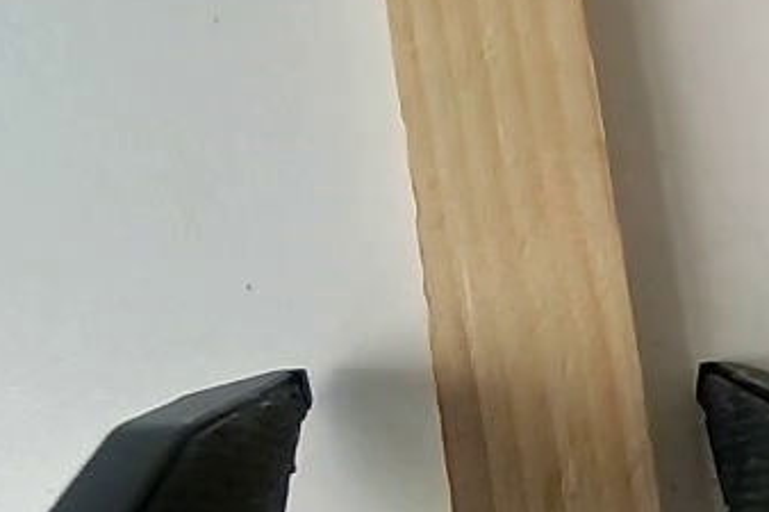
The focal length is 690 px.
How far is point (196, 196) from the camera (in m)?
0.11
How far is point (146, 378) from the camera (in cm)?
10.8
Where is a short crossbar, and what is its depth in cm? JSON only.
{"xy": [517, 205], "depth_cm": 9.6}
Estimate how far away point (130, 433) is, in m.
0.07
